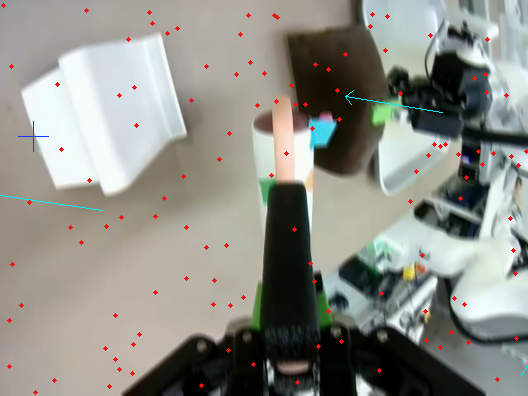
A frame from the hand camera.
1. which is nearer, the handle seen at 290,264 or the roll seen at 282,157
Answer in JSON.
{"result": "handle"}
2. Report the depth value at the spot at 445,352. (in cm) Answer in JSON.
{"result_cm": 249.0}
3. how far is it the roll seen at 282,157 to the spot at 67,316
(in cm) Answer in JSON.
{"result_cm": 32.4}
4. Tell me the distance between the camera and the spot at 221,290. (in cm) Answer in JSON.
{"result_cm": 41.0}
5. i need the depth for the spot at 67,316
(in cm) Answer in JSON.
{"result_cm": 29.3}
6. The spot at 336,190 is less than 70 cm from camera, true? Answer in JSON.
{"result": true}
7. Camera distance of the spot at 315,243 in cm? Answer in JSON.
{"result_cm": 48.3}
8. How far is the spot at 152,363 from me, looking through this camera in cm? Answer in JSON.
{"result_cm": 38.8}
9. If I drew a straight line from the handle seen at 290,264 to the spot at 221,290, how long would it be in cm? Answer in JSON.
{"result_cm": 31.9}
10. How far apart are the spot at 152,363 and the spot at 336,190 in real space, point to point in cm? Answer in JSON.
{"result_cm": 39.7}
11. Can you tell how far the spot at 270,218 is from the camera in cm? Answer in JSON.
{"result_cm": 14.1}
